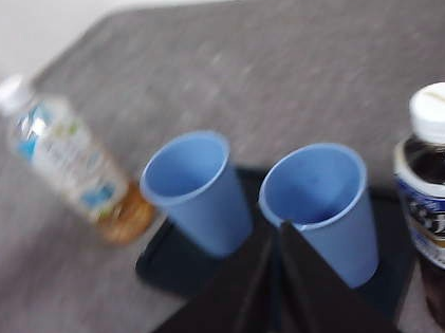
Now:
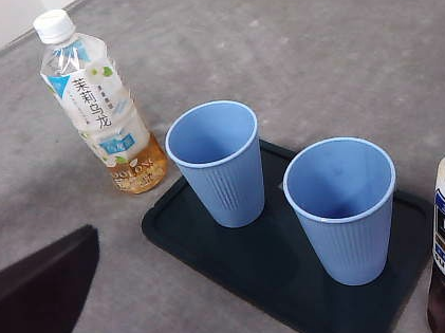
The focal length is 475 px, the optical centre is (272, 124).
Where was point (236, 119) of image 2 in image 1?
[207, 149]
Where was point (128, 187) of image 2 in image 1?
[117, 236]
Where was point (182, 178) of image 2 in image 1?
[168, 216]
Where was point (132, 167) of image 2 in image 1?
[117, 216]
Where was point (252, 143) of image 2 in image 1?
[225, 168]
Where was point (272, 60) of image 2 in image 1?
[238, 89]
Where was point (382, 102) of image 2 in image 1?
[349, 108]
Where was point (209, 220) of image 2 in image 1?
[201, 254]
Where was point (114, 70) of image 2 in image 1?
[80, 126]
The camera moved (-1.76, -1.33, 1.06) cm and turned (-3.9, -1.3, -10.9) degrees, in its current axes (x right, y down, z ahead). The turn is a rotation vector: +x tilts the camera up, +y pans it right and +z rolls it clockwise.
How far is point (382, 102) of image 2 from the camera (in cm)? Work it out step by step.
In image 1: (349, 108)
Lens distortion: small
Corrected for the turn = (349, 108) rotated by (3.9, 1.3, 10.9) degrees = (365, 92)
Disparity in x = 365 - 382 = -17 px
Pixels from centre = 365 - 272 = 93 px
Depth = (focal length * move right - pixels from centre * move ahead) / disparity = (475 * (-1.76) - 93 * 1.06) / (-17) = (-836 - 98.58) / (-17) = -934.58 / (-17) = 55.0 cm
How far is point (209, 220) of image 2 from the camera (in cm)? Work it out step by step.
In image 1: (201, 254)
Lens distortion: small
Corrected for the turn = (201, 254) rotated by (3.9, 1.3, 10.9) degrees = (193, 205)
Disparity in x = 193 - 209 = -16 px
Pixels from centre = 193 - 272 = -79 px
Depth = (focal length * move right - pixels from centre * move ahead) / disparity = (475 * (-1.76) - (-79) * 1.06) / (-16) = (-836 - (-83.74)) / (-16) = -752.26 / (-16) = 47.0 cm
